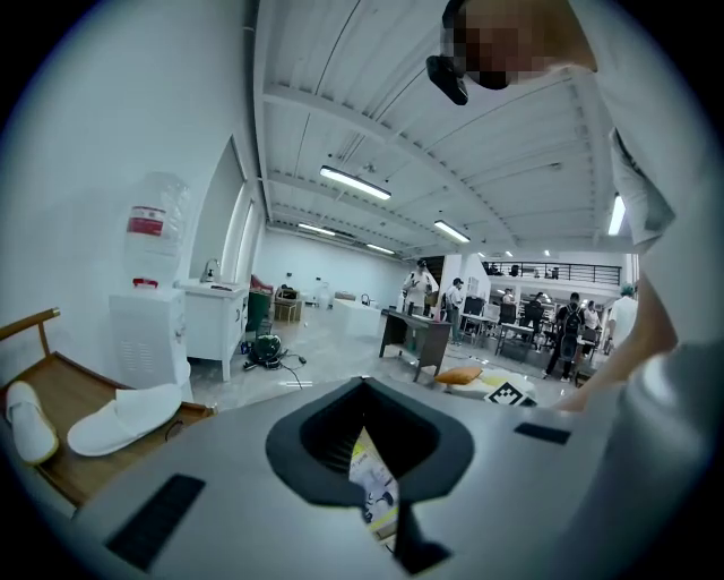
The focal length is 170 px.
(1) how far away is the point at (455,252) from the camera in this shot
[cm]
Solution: The distance between the lens and the point at (455,252) is 478.0 centimetres.
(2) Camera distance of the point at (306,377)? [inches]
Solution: Measured from the camera, the point at (306,377) is 62.2 inches away.
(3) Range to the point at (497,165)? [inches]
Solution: From the viewpoint of this photo, the point at (497,165) is 62.8 inches away.
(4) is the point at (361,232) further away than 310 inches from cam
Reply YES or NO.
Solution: NO
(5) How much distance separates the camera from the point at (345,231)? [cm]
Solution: Measured from the camera, the point at (345,231) is 499.6 centimetres away.
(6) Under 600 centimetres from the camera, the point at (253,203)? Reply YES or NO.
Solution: YES
